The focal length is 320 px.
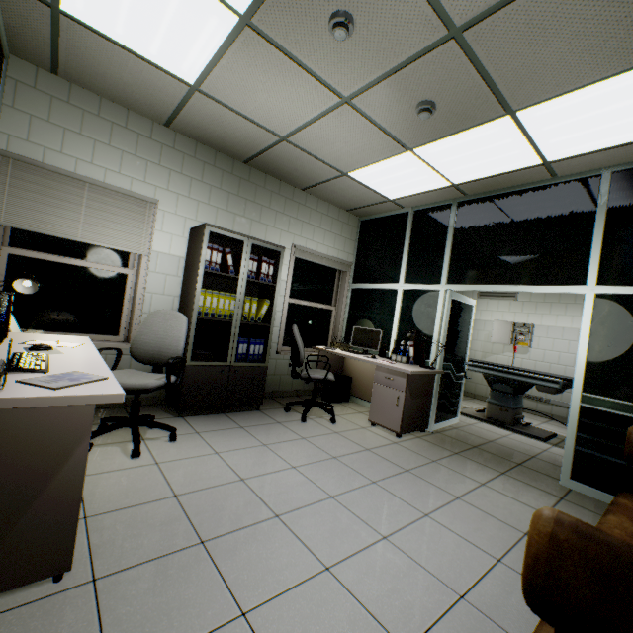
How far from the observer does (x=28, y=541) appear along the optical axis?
1335 millimetres

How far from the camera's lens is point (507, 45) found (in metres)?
2.08

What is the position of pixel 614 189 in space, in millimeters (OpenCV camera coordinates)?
(3018, -1286, 3203)

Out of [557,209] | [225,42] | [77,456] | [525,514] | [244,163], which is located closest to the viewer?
[77,456]

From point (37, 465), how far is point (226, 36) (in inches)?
115

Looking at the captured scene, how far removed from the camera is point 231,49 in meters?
2.44

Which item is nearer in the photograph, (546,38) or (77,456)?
(77,456)

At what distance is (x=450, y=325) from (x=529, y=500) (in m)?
2.28

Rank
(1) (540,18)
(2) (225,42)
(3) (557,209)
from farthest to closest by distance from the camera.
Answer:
(3) (557,209)
(2) (225,42)
(1) (540,18)

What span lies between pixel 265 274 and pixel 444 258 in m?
2.53

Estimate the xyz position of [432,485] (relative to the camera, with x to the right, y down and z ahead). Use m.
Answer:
(1.04, 1.51, 2.84)

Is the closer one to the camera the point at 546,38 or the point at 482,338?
the point at 546,38

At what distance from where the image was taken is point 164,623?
1303 mm

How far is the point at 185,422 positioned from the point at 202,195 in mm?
2772

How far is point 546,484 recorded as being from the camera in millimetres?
3203

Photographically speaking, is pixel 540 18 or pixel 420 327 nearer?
pixel 540 18

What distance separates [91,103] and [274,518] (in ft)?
13.9

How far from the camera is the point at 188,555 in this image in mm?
1668

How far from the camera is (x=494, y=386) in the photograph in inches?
212

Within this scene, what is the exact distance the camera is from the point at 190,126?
359cm

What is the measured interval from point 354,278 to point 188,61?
3915 millimetres

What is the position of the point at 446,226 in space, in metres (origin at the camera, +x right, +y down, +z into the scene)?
(1.87, -1.30, 4.55)

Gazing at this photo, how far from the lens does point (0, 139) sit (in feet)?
9.41
